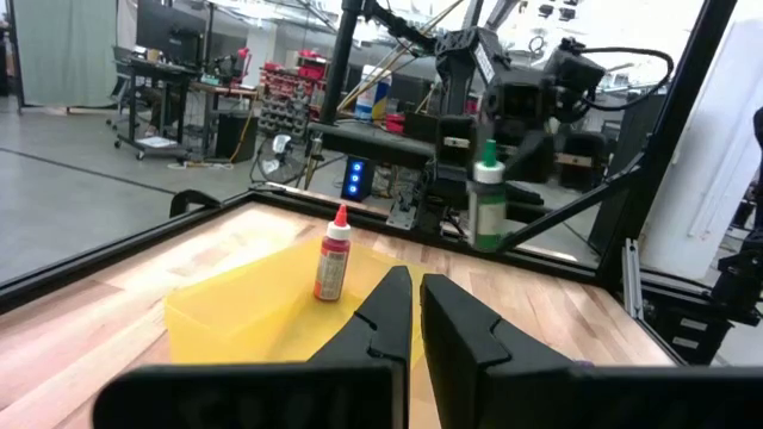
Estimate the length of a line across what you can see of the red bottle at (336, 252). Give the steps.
Actual span: about 3.5 cm
Edges: (320, 250), (349, 255)
Apparent span = sqrt((349 - 320)^2 + (255 - 250)^2) = 29 px
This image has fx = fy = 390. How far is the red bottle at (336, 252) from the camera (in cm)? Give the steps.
Distance = focal length * actual span / apparent span = 390 * 3.5 / 29 = 47.1 cm
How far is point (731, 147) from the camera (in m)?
3.129
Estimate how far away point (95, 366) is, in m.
0.361
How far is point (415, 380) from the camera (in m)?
0.434
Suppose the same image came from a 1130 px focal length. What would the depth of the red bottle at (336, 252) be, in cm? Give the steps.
Distance = focal length * actual span / apparent span = 1130 * 3.5 / 29 = 136.4 cm
